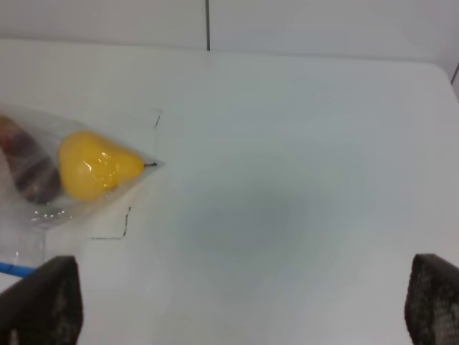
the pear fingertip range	39 cm.
